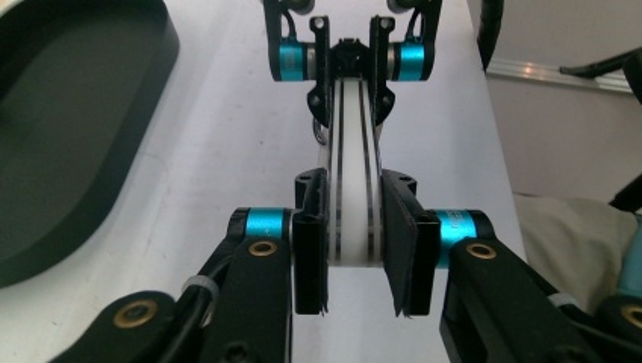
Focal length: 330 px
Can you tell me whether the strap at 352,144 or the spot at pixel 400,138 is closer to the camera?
The strap at 352,144.
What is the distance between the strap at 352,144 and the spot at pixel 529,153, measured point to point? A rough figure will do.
1.11 meters.
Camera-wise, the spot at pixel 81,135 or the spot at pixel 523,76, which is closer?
The spot at pixel 81,135.
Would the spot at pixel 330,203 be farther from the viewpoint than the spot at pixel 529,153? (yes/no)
No.
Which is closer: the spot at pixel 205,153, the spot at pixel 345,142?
The spot at pixel 345,142.
